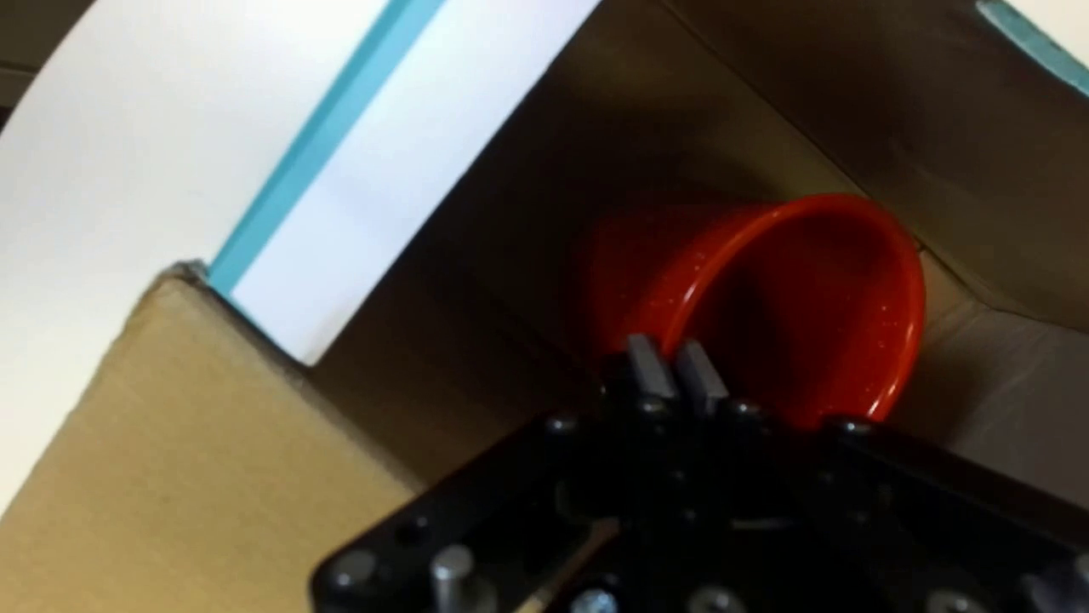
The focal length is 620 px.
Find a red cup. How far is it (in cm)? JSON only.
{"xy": [784, 282], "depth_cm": 22.5}
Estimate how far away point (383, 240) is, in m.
0.124
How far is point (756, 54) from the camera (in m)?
0.240
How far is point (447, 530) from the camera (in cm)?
9.2
